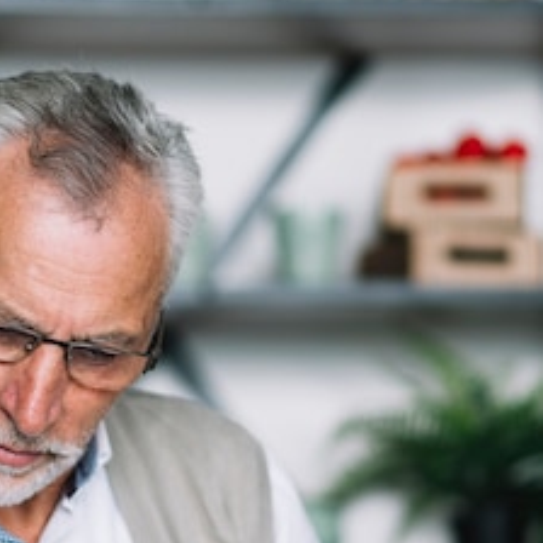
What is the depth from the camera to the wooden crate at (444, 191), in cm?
381.8
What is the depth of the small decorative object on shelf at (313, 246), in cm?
383.2
